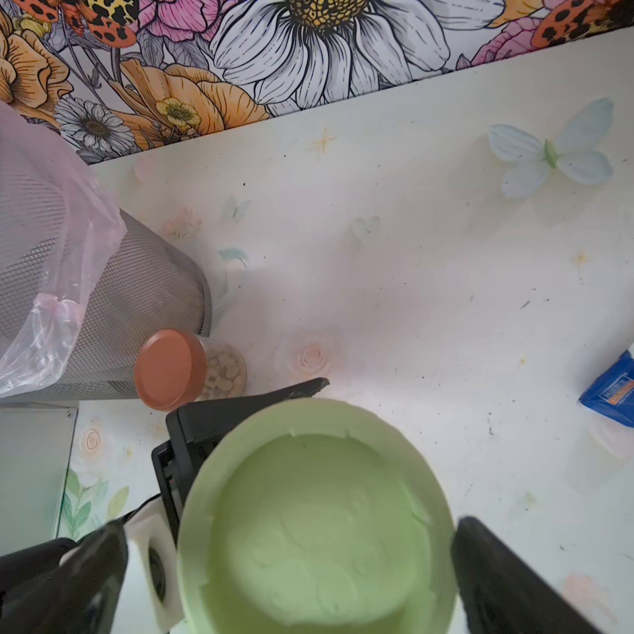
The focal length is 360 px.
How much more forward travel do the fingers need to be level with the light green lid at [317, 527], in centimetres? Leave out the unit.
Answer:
0.7
